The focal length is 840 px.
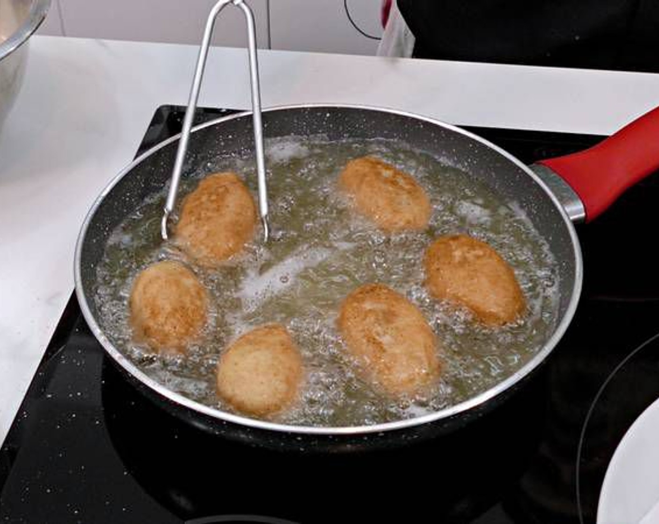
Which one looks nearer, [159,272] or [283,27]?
[159,272]

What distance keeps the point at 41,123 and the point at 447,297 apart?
1.95ft

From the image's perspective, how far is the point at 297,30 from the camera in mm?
1926

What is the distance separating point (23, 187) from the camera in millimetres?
966

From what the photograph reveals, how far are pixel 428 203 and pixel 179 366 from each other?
309 mm

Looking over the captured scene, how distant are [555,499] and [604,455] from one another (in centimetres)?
6

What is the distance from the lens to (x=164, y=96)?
42.8 inches

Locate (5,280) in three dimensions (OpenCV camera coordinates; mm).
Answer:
(-332, 18, 858)

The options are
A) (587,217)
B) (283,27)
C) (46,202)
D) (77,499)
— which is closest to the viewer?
(77,499)

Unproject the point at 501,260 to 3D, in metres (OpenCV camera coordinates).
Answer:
(0.16, 0.00, 0.76)

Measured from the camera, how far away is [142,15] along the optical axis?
1.92 meters

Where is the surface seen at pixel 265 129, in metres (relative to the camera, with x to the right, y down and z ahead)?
(-0.07, -0.14, 0.91)

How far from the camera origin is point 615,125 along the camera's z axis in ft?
3.44

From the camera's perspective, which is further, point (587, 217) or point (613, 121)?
point (613, 121)

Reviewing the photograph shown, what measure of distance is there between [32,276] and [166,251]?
17 cm

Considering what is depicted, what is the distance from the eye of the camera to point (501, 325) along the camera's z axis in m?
0.73

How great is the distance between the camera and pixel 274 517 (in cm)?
64

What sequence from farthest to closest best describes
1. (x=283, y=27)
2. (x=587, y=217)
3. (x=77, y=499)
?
(x=283, y=27) > (x=587, y=217) > (x=77, y=499)

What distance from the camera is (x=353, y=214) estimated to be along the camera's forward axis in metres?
0.85

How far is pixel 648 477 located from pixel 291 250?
1.23 ft

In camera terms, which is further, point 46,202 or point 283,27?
point 283,27

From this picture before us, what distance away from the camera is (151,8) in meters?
1.90

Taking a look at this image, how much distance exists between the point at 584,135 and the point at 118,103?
59 centimetres
